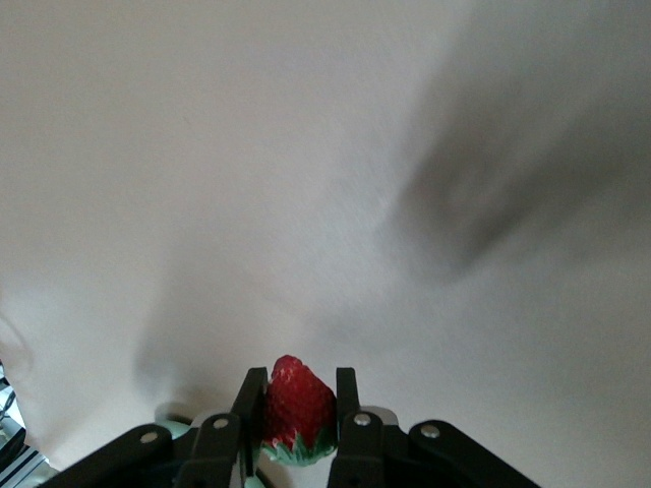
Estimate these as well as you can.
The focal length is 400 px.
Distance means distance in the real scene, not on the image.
The distance from pixel (x=269, y=366) to pixel (x=208, y=194) is 14 cm.
The distance from pixel (x=403, y=306) to pixel (x=519, y=35) is 13 cm.
The distance from pixel (x=351, y=399) to pixel (x=543, y=314) is 10 cm.
The camera sees pixel (x=403, y=306) at a depth of 21 cm.
Behind pixel (x=356, y=469), at a greater camera distance, sits pixel (x=208, y=194), by 14 cm.
The distance between the lens and pixel (x=543, y=314) is 18 cm.
Of pixel (x=519, y=35) and pixel (x=269, y=366), the shallower in depth is pixel (x=519, y=35).
Pixel (x=351, y=399) has a depth from the camera of 13 cm.
